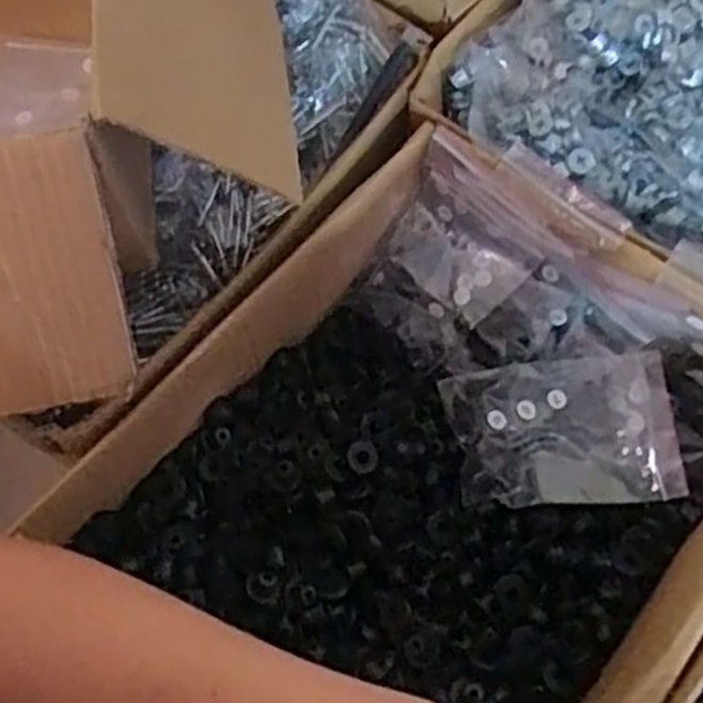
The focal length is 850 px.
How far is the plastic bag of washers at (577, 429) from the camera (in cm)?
45.4
